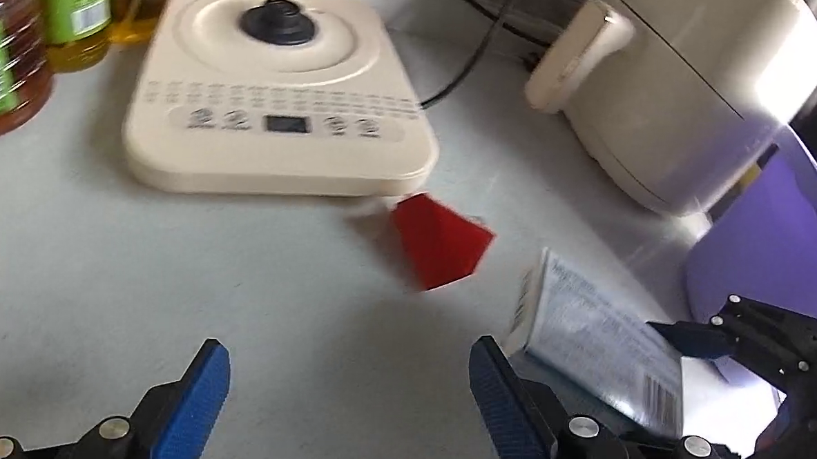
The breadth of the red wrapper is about 0.037 meters.
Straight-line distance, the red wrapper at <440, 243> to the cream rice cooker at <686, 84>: 0.246 meters.
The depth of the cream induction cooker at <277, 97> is 0.229 meters.
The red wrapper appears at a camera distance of 0.204 meters.
